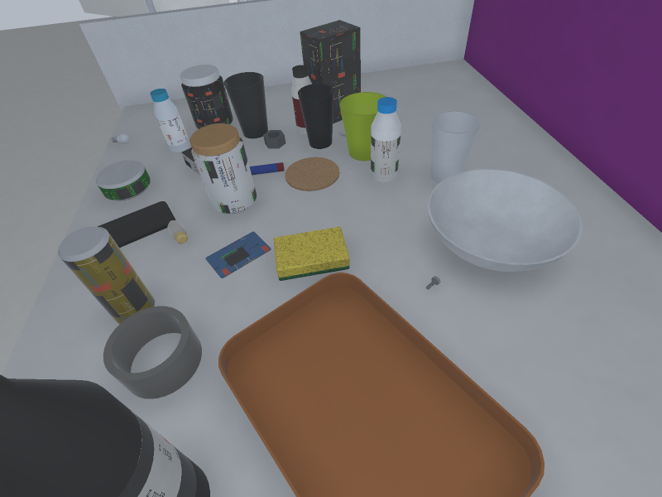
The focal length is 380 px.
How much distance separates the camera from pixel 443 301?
0.485 m

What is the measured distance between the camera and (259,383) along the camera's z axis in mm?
422

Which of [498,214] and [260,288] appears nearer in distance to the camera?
[260,288]

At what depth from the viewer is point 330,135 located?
29.27 inches

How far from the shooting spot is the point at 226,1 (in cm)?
166.0

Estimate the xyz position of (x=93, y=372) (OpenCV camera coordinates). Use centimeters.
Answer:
(-28.3, 14.8, 44.9)

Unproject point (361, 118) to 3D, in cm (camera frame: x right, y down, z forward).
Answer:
(5.2, -22.1, 64.1)

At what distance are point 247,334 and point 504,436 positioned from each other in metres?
0.293

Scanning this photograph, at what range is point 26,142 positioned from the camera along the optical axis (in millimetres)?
2248

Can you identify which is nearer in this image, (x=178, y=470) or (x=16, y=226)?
(x=178, y=470)

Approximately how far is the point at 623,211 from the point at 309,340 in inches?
20.38

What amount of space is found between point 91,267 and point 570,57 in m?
0.800

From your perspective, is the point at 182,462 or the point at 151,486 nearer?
the point at 151,486

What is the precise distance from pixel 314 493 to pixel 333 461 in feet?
0.103

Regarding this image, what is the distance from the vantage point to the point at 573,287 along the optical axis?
0.487m

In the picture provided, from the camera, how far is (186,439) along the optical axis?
38.9 centimetres

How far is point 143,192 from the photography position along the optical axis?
69.2 cm

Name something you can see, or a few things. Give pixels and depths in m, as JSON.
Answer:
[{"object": "plug", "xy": [177, 231], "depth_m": 0.584}, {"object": "can", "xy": [105, 272], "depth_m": 0.420}, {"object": "tray", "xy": [371, 403], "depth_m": 0.399}, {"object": "bottle", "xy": [385, 141], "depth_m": 0.607}]
